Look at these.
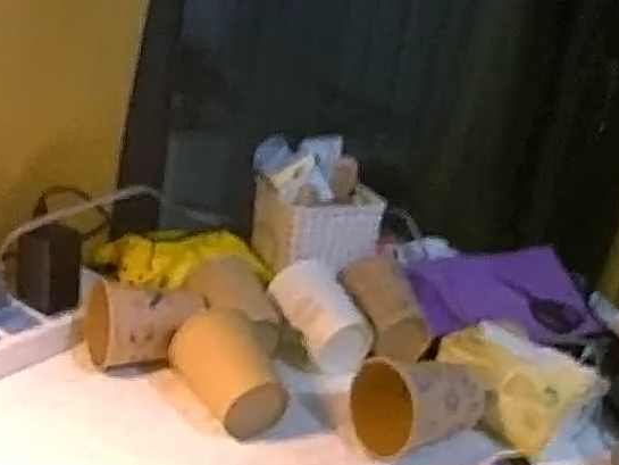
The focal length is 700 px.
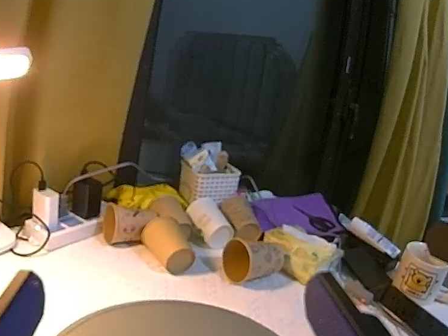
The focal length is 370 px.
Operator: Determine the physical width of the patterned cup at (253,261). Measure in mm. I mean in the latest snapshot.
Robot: 61 millimetres
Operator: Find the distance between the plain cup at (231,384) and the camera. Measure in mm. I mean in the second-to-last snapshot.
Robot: 472 millimetres
